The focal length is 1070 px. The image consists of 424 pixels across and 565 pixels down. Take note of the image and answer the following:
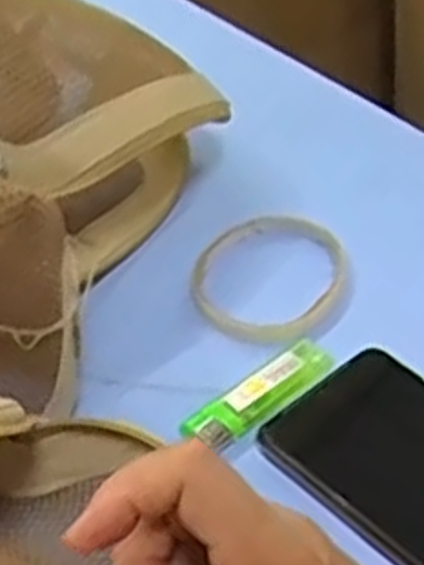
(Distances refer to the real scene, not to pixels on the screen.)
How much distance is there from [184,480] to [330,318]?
0.844ft

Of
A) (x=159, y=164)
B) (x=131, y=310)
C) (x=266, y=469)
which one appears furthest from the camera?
(x=159, y=164)

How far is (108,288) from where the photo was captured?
1.947 feet

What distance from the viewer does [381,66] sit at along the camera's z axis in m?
1.706

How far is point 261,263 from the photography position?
0.585 m

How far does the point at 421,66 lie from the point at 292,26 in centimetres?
21.1

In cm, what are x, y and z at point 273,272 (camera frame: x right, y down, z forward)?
(3.4, -0.5, 57.8)

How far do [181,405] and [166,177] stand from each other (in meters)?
0.181

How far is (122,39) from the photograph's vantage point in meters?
0.642

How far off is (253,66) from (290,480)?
35.6 centimetres

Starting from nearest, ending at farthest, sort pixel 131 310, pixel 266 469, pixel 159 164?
pixel 266 469, pixel 131 310, pixel 159 164

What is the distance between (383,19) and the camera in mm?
1648

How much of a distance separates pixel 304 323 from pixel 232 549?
0.248 metres

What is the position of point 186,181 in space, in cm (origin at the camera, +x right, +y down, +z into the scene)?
(-1.5, -6.1, 64.9)

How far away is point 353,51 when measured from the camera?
1685 millimetres

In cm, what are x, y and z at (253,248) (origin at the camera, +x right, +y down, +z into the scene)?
(2.3, -1.9, 59.1)

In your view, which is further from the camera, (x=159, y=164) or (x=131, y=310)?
(x=159, y=164)

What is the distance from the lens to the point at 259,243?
591 millimetres

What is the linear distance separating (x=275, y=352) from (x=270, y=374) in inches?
0.91

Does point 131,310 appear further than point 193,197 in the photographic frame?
No

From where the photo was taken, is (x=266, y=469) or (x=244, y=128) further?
(x=244, y=128)

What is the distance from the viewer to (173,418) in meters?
0.500

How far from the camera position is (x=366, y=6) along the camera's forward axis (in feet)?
5.360
